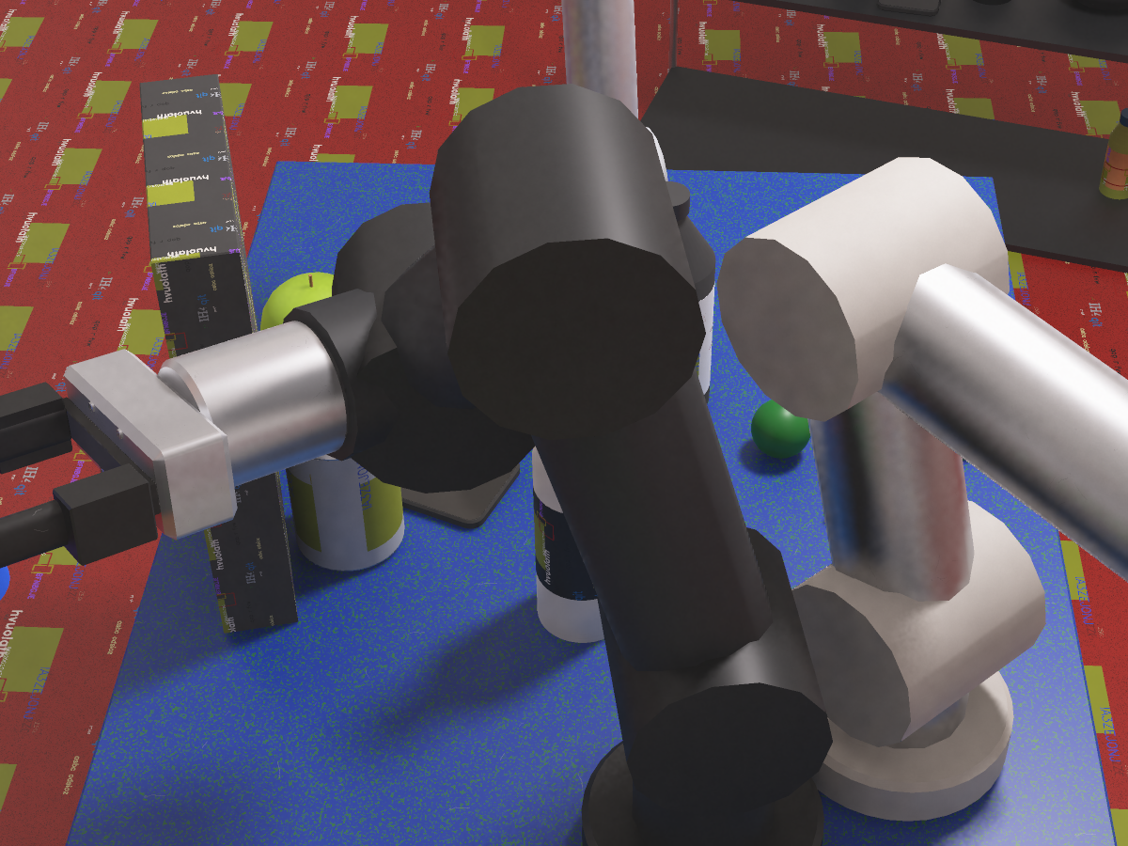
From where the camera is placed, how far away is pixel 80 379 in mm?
934

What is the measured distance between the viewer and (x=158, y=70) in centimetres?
293.5

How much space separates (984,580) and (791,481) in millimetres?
288

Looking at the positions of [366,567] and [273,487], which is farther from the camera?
[366,567]

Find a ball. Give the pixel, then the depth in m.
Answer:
(779, 430), 1.330 m

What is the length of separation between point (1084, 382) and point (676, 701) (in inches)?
9.93

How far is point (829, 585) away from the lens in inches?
41.71

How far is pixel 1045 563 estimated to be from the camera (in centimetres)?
127.7

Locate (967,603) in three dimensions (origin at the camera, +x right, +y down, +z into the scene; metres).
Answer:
(0.224, 0.100, 1.058)

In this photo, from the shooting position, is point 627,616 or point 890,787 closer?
point 627,616

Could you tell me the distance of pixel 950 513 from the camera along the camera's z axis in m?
1.036

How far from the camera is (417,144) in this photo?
2.772 metres

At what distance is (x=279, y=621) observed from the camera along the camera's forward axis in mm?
1243

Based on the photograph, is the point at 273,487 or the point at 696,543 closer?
the point at 696,543

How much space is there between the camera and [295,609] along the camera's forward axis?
4.065 ft

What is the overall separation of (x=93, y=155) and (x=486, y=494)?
5.349 ft

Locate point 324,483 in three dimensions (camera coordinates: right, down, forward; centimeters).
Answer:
(-15.4, 3.9, 122.3)

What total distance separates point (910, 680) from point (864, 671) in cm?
3.3
